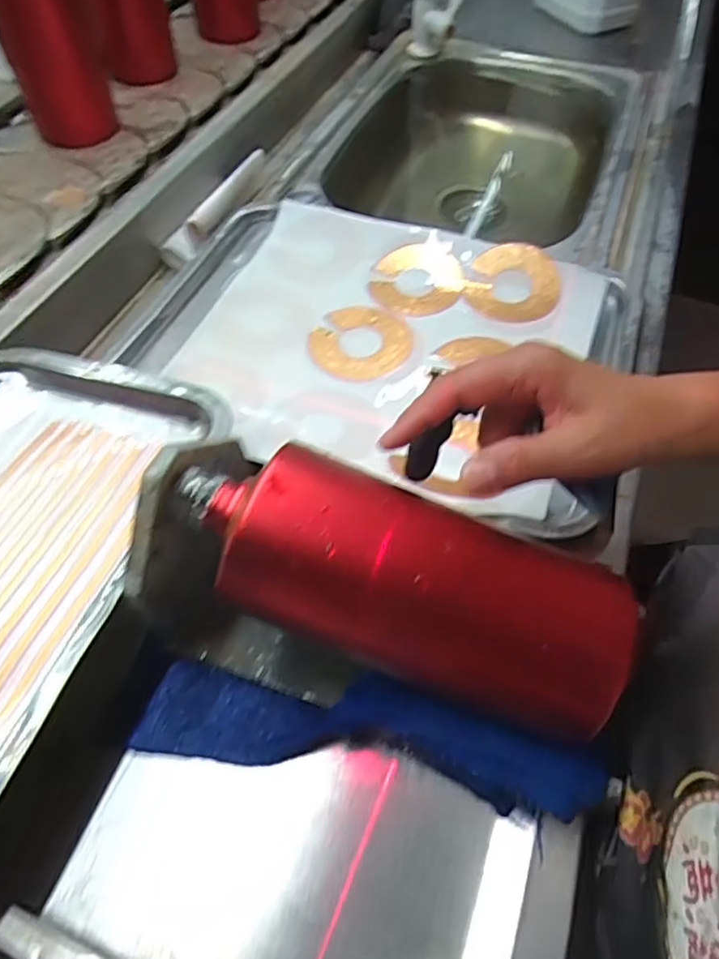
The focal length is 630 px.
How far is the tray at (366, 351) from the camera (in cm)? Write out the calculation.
Edge pixels: (133, 357), (610, 494)
Actual size ~ 40.2 cm
Size in pixels = sqrt((610 - 133)**2 + (494 - 357)**2) = 496 px
Depth = focal length * actual size / size in pixels = 630 * 40.2 / 496 = 51.1 cm
